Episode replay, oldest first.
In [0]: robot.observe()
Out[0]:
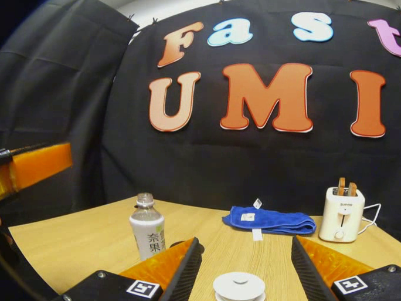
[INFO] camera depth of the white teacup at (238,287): 20.6 centimetres
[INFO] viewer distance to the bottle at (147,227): 25.9 centimetres
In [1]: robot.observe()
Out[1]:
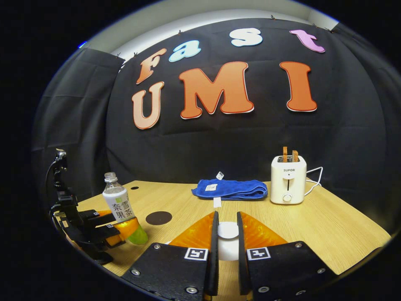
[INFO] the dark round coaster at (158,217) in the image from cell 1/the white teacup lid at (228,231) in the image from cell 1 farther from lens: the dark round coaster
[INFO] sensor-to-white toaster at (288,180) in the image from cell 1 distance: 31.8 centimetres
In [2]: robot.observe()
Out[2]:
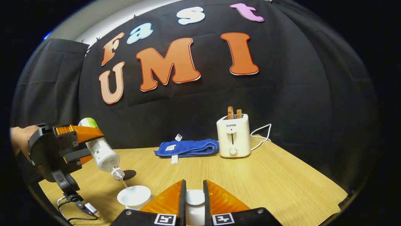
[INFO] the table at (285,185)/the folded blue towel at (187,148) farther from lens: the folded blue towel
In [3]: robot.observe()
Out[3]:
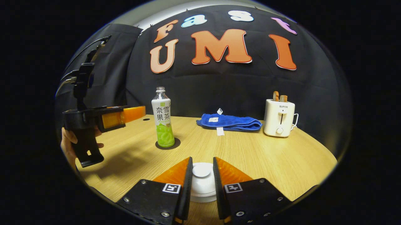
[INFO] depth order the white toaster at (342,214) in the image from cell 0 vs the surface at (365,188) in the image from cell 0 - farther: the surface at (365,188) in the image from cell 0
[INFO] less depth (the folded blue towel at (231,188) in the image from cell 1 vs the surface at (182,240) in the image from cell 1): the surface at (182,240) in the image from cell 1
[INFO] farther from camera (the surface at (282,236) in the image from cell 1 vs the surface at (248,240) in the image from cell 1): the surface at (282,236) in the image from cell 1
